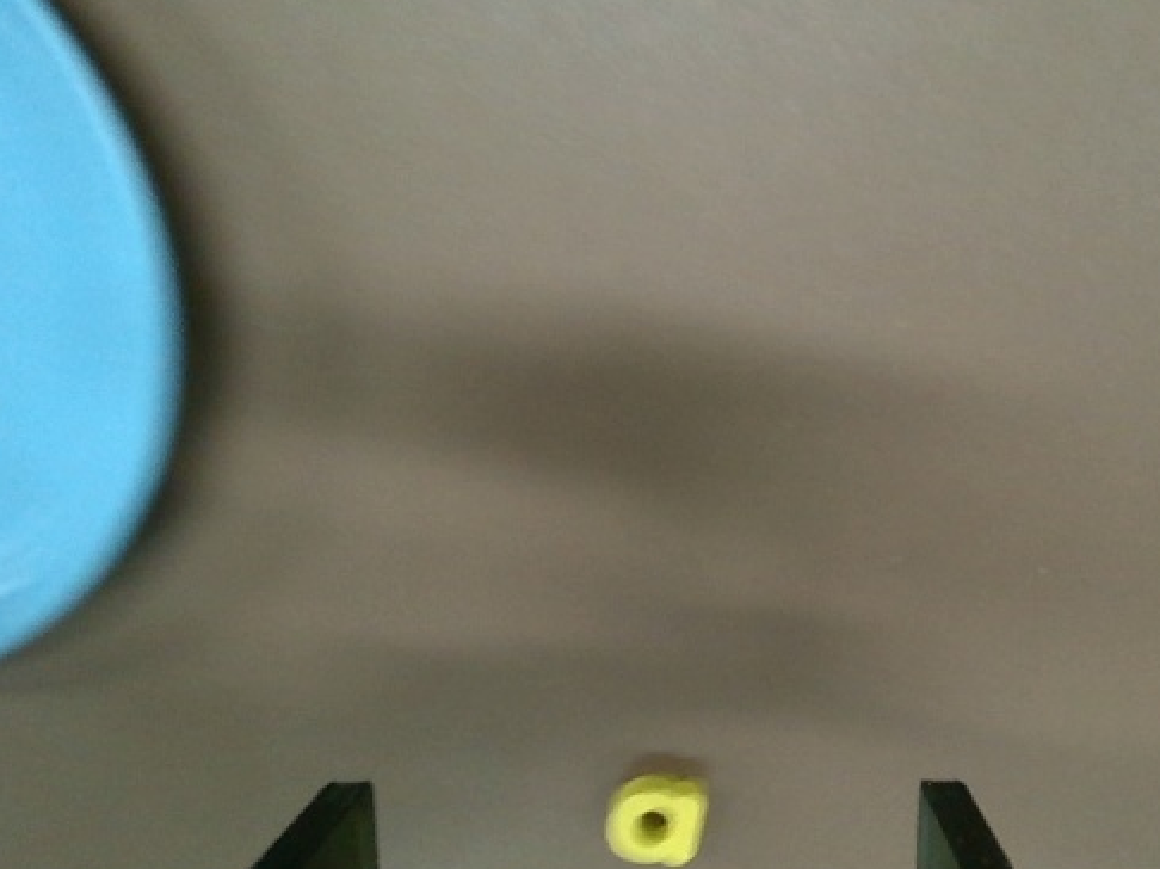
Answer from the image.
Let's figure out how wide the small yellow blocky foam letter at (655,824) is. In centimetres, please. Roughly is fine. 3 cm
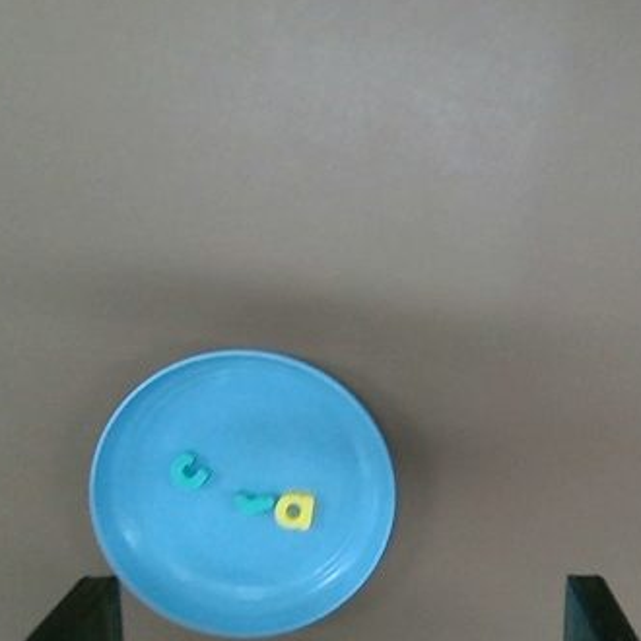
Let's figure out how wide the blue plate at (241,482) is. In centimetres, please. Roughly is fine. 20 cm
